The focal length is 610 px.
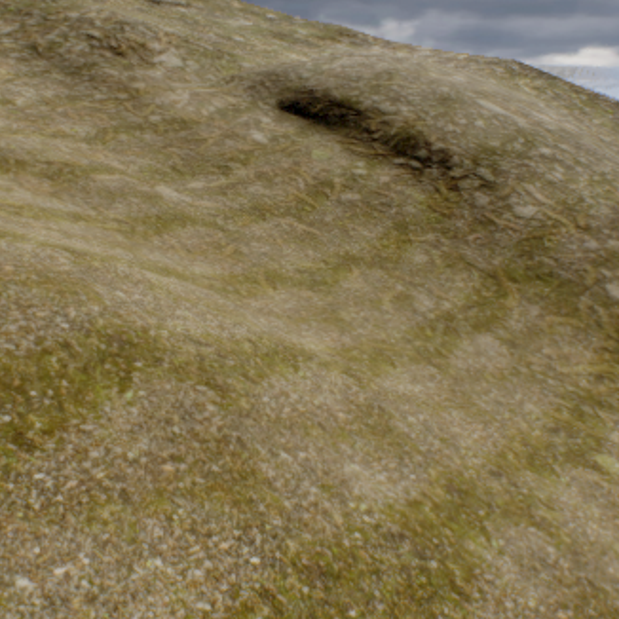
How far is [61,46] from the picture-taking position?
81.3 ft

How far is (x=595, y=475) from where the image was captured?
11325mm

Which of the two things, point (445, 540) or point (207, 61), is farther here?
point (207, 61)

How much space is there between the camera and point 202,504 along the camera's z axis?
235 inches

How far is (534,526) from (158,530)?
5449mm

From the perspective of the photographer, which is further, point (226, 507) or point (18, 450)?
point (226, 507)

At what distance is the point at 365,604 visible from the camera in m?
6.10

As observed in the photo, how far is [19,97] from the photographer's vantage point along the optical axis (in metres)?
19.5

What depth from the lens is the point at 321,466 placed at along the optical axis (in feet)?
24.1

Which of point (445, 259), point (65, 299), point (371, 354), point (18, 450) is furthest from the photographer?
point (445, 259)

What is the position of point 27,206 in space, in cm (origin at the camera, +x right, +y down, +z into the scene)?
(-583, -213, 1177)

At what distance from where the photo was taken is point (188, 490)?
601 centimetres

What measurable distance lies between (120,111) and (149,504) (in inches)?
728

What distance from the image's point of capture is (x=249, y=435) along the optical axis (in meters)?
7.01

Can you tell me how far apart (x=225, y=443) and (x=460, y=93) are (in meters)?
22.1

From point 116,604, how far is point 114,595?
8 centimetres

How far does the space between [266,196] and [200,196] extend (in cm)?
228

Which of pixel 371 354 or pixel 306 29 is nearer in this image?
pixel 371 354

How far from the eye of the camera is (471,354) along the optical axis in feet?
46.0

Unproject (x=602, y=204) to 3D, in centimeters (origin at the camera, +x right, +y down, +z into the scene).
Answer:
(940, -359, 2065)

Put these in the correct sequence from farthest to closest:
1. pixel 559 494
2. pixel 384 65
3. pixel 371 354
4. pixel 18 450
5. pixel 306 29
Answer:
1. pixel 306 29
2. pixel 384 65
3. pixel 371 354
4. pixel 559 494
5. pixel 18 450

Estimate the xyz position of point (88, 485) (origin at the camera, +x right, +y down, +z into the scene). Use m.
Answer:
(-2.00, 1.53, 5.54)

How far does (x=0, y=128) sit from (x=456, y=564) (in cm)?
1589
